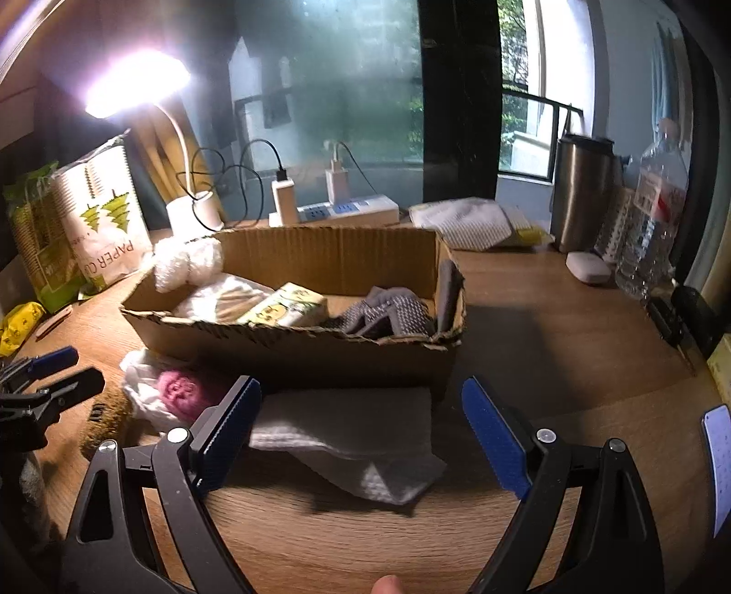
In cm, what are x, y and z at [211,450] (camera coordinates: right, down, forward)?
(-4.3, 4.4, 6.4)

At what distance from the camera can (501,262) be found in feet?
1.015

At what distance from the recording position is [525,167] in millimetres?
1844

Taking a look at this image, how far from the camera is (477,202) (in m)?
0.361

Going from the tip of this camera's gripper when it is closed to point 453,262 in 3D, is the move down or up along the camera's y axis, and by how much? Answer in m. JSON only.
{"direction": "up", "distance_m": 0.058}

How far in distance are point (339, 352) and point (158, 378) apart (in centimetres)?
13.0

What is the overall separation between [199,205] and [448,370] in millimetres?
441

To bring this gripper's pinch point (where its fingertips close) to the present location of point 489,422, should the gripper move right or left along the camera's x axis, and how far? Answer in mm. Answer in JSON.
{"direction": "right", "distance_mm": 42}

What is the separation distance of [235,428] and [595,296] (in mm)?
354

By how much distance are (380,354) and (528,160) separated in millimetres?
2459

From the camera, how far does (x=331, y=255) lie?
25.6cm

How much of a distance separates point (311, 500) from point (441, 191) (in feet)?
1.782

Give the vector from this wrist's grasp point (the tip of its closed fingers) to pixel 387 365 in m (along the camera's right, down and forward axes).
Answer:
(0.013, -0.002, 0.015)

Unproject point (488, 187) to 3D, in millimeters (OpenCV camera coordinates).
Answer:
(235, -206, 455)

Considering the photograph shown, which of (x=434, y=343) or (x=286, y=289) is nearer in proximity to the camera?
(x=434, y=343)

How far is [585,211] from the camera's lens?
0.883ft

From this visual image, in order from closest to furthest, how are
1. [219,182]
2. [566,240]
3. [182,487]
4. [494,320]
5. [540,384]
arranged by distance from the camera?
[182,487] < [540,384] < [494,320] < [566,240] < [219,182]

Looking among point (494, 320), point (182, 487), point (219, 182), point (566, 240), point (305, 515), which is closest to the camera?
point (182, 487)

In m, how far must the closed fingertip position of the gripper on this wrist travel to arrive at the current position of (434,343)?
0.037

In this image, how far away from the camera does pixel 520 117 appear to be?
1633 mm

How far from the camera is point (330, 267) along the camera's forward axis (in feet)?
0.859

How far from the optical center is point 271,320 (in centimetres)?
20.9

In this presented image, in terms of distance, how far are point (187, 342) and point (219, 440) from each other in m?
0.125

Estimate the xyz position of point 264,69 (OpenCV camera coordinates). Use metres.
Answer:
(-0.185, -0.438, 0.382)

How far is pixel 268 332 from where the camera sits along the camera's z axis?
142mm

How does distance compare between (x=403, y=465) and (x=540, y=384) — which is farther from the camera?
(x=540, y=384)

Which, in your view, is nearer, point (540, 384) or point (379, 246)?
point (540, 384)
